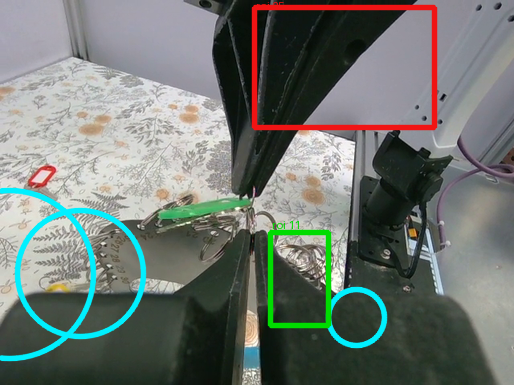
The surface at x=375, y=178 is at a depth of 60 centimeters.
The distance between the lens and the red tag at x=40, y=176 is 44 centimeters.
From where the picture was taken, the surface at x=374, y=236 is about 46 centimeters away.
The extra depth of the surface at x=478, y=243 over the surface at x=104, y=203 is 8 centimeters.
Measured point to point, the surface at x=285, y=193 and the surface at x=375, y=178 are 20 centimeters apart.
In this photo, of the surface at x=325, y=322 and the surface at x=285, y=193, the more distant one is the surface at x=285, y=193.
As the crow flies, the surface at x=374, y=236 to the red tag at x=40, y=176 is 49 centimeters.
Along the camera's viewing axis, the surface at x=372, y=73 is 67 centimeters out.
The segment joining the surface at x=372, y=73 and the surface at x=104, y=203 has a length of 59 centimeters.
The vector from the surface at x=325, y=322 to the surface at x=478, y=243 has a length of 59 centimeters.
